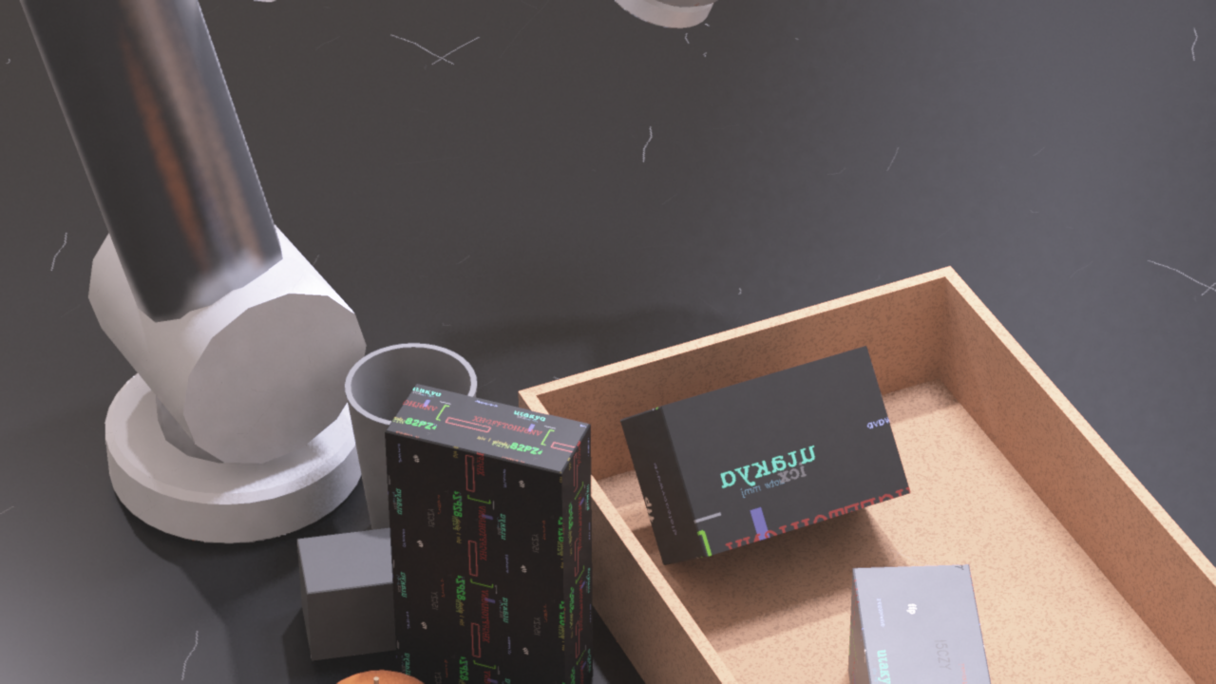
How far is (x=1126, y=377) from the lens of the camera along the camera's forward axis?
2127mm

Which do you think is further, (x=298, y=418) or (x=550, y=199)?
(x=550, y=199)

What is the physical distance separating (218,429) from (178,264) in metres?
0.097

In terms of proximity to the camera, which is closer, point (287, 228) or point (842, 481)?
point (842, 481)

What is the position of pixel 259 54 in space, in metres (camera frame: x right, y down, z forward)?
(-0.220, -0.181, 2.385)

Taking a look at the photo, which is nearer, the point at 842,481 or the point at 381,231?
the point at 842,481

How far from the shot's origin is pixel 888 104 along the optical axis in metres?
2.340

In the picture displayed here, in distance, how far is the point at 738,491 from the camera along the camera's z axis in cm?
194.5

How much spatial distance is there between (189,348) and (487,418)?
193 millimetres

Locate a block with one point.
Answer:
[348,593]

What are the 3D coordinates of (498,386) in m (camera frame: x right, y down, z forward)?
(-0.062, 0.025, 2.124)

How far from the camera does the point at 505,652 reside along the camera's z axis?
1.891 meters

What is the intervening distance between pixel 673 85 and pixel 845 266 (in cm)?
21.2

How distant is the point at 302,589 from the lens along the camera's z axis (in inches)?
76.96

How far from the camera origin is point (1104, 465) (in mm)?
1958

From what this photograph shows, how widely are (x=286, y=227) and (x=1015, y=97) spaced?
1.518 ft

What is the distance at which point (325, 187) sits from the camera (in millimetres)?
2273

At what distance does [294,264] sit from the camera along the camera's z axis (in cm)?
197.6
